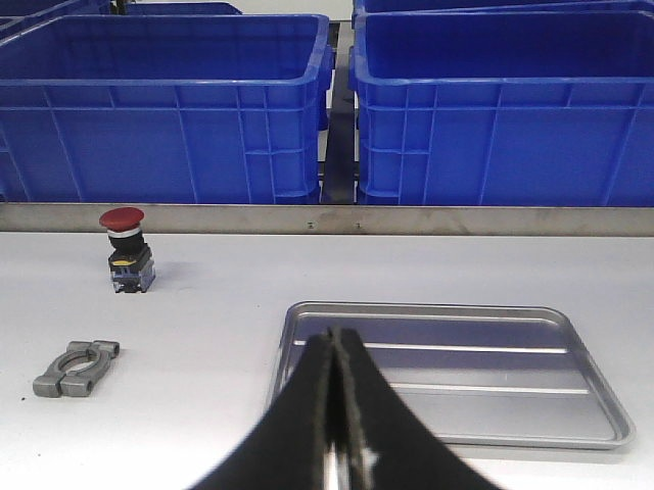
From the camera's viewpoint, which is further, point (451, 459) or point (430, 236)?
point (430, 236)

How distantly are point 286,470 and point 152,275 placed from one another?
1.540 ft

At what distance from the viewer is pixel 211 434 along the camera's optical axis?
1.092 feet

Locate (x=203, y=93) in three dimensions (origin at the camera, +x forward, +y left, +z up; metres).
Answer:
(0.521, 0.124, 0.144)

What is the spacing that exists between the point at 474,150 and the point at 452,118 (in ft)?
0.15

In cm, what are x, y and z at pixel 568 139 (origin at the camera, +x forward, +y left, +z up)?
(53.0, -25.5, 9.8)

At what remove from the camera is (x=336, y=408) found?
0.302 ft

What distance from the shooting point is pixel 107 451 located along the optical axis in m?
0.32

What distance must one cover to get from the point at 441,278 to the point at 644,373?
183 millimetres

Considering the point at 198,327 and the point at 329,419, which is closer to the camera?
the point at 329,419

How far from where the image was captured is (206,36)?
0.78 meters

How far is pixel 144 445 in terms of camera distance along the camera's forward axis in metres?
0.33

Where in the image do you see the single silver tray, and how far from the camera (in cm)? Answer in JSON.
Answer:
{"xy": [582, 382], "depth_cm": 36.5}

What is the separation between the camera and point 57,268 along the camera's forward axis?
0.53 m

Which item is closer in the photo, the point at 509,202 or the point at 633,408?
the point at 633,408

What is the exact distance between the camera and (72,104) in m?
0.54

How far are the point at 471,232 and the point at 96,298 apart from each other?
16.03 inches

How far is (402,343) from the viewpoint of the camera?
0.41 meters
